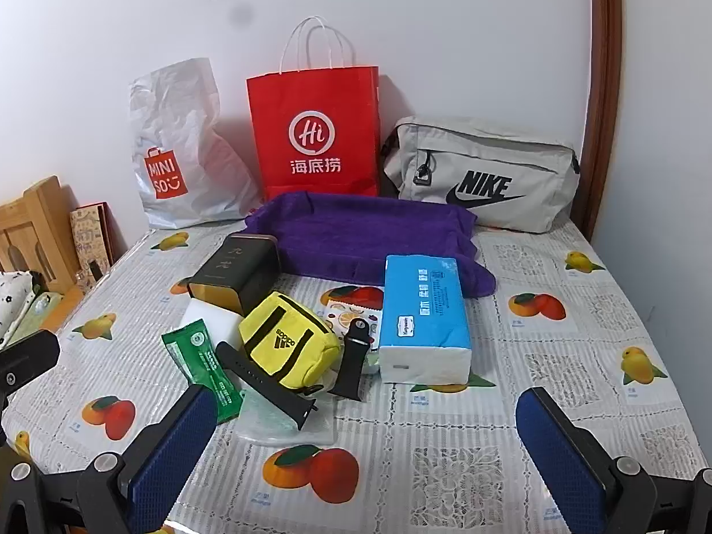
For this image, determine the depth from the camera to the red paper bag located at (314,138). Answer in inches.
23.5
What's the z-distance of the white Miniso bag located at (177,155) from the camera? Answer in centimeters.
52.7
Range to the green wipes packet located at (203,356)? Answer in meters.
0.350
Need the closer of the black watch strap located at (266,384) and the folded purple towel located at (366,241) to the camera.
black watch strap
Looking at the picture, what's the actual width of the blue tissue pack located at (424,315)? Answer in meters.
0.086
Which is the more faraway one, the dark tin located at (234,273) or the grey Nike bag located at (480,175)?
grey Nike bag
